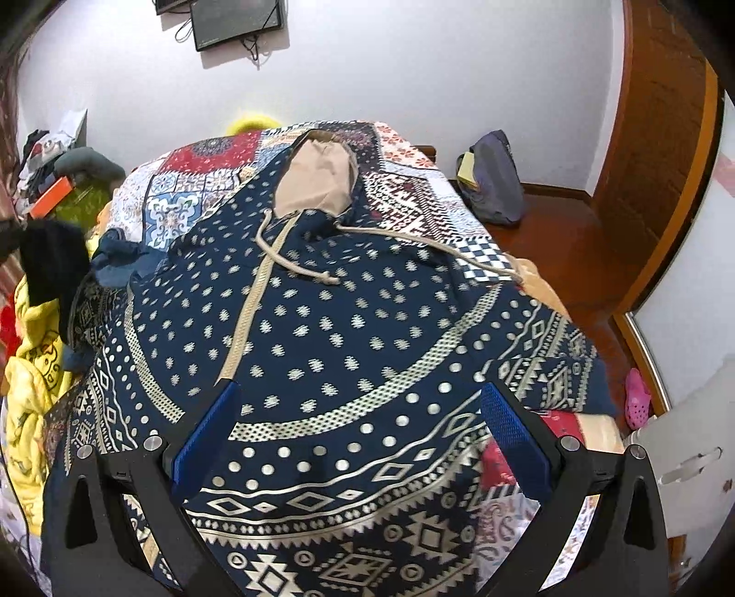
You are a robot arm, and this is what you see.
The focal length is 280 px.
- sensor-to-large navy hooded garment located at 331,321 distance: 24.5 centimetres.
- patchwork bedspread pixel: 413,193
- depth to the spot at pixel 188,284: 28.0 centimetres.
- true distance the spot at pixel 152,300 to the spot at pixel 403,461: 32.3 centimetres.
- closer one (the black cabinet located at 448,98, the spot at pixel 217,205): No black cabinet in this image.
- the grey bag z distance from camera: 114.1 centimetres.
